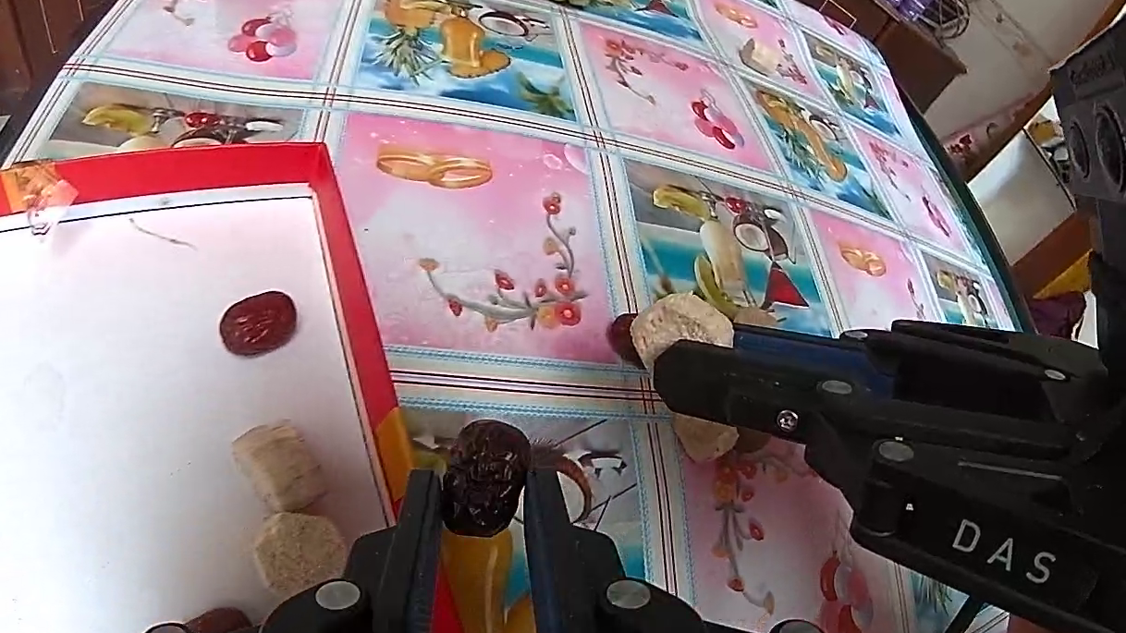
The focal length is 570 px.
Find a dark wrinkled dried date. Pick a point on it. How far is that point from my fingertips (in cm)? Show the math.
Where the fingertips would meet: pixel (479, 486), depth ≈ 13.1 cm
Dark wrinkled dried date: pixel (490, 451), depth ≈ 12.0 cm
Forward = object depth − fingertip depth = 12.0 − 13.1 = -1.1 cm
Right of the fingertips ≈ 0.2 cm
Down from the fingertips ≈ -1.1 cm
Straight-line distance = √(forward² + right² + down²) = √((-1.1)² + 0.2² + (-1.1)²) = 1.6 cm
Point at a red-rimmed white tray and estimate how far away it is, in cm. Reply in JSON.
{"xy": [7, 418], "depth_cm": 14.2}
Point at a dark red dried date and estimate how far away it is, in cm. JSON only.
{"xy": [259, 322], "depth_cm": 17.7}
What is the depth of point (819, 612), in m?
0.20
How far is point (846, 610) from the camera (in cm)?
19.8
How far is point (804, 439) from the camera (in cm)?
10.7
